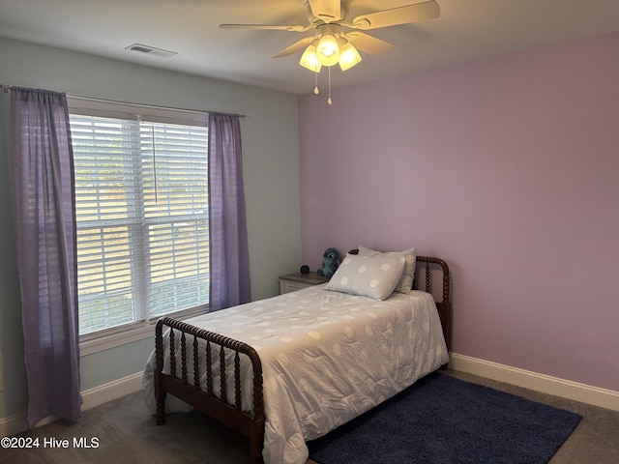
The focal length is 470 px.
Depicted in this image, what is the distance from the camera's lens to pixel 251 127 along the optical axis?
421cm

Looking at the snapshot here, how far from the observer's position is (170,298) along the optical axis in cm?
371

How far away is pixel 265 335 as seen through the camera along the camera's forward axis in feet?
8.77

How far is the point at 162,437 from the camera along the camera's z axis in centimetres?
280

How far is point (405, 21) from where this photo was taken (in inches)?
83.3

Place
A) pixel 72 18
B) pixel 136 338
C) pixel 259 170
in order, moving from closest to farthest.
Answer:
pixel 72 18, pixel 136 338, pixel 259 170

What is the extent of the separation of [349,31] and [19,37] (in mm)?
1913

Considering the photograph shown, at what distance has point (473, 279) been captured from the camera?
3594 millimetres

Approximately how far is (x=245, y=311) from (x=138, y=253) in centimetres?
94

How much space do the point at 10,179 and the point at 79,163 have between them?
1.38 ft

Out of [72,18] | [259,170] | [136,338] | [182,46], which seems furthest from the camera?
[259,170]

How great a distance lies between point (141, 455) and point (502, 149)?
304 centimetres

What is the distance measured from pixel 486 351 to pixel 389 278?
94 cm

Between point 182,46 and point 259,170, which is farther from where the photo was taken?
point 259,170

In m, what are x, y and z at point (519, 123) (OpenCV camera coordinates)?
(1.46, -0.75, 3.27)

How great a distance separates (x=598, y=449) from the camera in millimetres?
2576

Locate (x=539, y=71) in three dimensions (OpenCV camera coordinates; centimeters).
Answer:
(154, -108, 316)

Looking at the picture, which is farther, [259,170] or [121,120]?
[259,170]

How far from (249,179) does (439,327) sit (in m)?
2.03

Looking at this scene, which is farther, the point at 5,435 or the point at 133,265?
the point at 133,265

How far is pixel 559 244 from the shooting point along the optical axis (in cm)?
315

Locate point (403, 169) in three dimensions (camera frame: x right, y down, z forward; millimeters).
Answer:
(780, -516, 3906)

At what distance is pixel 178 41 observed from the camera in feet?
9.33
